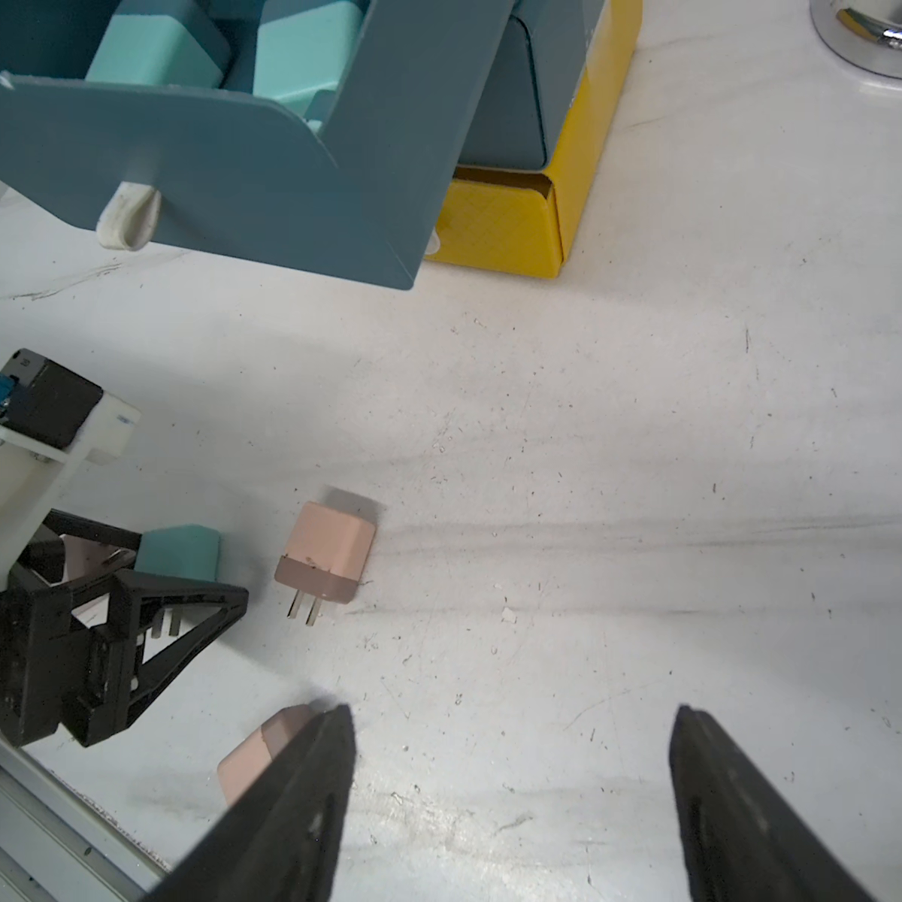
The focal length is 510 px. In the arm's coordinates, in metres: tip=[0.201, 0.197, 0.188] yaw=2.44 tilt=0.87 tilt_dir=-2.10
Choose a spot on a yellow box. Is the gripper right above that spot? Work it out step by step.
Yellow box: at (507, 223)
Spot straight below the gripper: (587, 697)
Offset right in the picture ≈ -0.031 m
Offset up in the picture ≈ 0.241 m
Picture right, in the arm's axes = (cos(yaw), sin(yaw)) = (cos(2.44), sin(2.44)) = (-0.764, 0.645)
Picture up, in the arm's axes = (-sin(yaw), cos(yaw)) = (-0.645, -0.764)
Move = offset right × picture right + offset up × picture up = -0.031 × (-0.764, 0.645) + 0.241 × (-0.645, -0.764) = (-0.132, -0.204) m
New position = tip + move = (0.201, 0.197) + (-0.132, -0.204) = (0.069, -0.007) m
Length of the move = √((-0.132)² + (-0.204)²) = 0.243 m
Lined up (within 0.02 m)? 0.243 ≥ 0.02, so no
